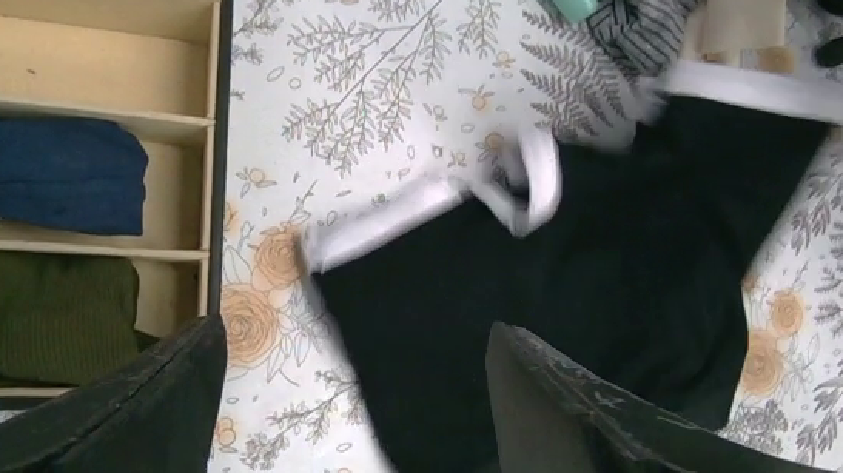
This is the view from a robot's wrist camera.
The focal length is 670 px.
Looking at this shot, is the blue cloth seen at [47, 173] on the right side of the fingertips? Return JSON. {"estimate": false}
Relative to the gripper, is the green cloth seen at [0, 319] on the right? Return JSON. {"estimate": false}
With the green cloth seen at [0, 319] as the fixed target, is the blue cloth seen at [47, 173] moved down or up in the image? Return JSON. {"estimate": "down"}
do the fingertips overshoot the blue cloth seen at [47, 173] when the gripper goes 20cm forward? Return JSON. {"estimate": true}
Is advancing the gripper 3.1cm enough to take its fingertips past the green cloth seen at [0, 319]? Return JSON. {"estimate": false}
